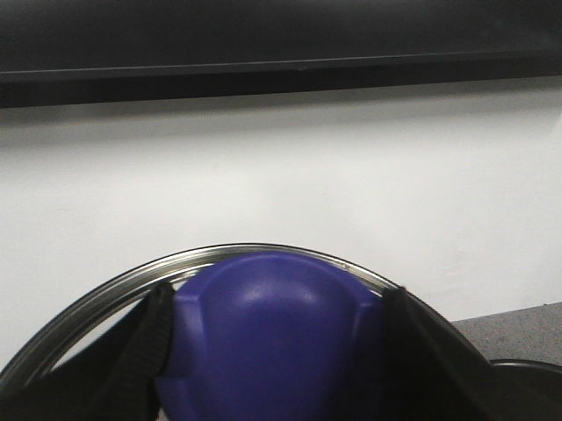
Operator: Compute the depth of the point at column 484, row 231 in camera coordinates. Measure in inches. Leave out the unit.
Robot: 19.0
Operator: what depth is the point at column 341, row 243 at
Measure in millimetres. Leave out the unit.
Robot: 447
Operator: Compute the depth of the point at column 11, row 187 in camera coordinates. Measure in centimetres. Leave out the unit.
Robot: 35.0
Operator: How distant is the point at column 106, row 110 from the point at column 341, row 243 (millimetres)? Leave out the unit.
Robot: 254
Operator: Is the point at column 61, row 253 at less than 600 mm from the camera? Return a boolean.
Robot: true
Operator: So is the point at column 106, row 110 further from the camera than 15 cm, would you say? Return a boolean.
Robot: true
